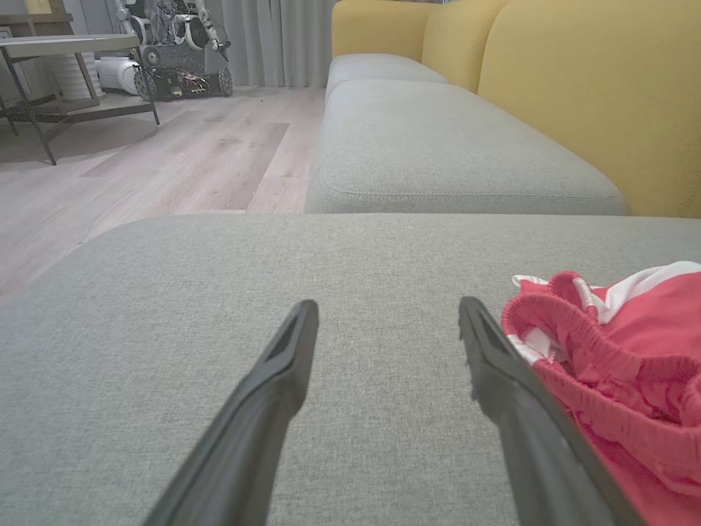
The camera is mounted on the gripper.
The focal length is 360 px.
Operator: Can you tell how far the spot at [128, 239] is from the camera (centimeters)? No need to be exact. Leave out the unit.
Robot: 38
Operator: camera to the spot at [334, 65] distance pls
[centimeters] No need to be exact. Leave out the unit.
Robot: 212
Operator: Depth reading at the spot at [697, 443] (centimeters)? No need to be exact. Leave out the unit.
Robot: 11
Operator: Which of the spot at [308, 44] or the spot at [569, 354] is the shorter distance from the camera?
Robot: spot at [569, 354]
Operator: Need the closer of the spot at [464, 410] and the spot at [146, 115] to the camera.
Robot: spot at [464, 410]
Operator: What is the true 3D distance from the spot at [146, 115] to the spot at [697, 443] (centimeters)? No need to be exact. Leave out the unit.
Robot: 288
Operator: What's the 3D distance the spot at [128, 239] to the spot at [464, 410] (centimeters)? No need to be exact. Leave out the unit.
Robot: 36
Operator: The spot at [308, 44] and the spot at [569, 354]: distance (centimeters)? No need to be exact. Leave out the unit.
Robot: 370
